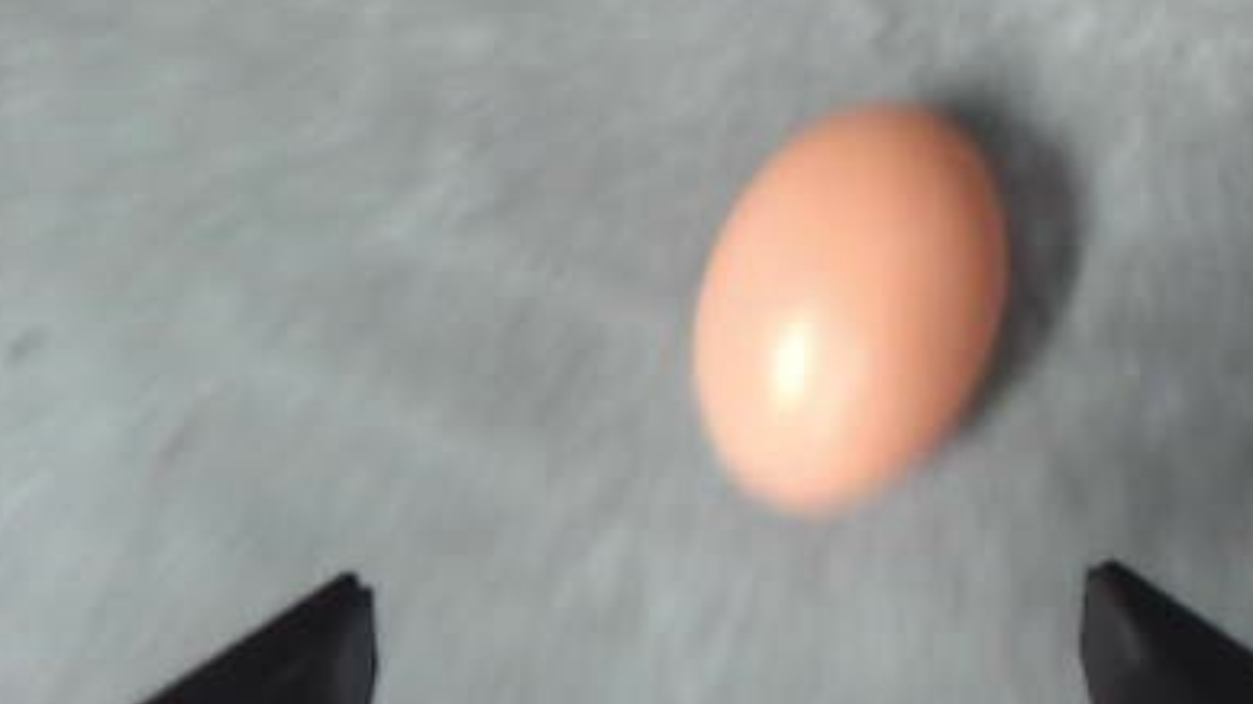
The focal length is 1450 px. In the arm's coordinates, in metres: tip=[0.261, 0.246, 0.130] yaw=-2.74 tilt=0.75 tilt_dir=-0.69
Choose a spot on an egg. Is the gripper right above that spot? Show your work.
Egg: pixel (854, 289)
Going straight down, the gripper lands at: (1003, 651)
Error right in the picture ≈ -0.011 m
Error up in the picture ≈ 0.047 m
Picture right, in the arm's axes = (cos(yaw), sin(yaw)) = (cos(-2.74), sin(-2.74)) = (-0.920, -0.391)
Picture up, in the arm's axes = (-sin(yaw), cos(yaw)) = (0.391, -0.920)
Move = error right * picture right + error up * picture up = -0.011 * (-0.920, -0.391) + 0.047 * (0.391, -0.920) = (0.028, -0.039) m
Goal = tip + move = (0.261, 0.246) + (0.028, -0.039) = (0.289, 0.207) m
Length of the move = sqrt(0.028^2 + (-0.039)^2) = 0.048 m
Lined up (within 0.02 m)? 0.048 >= 0.02, so no
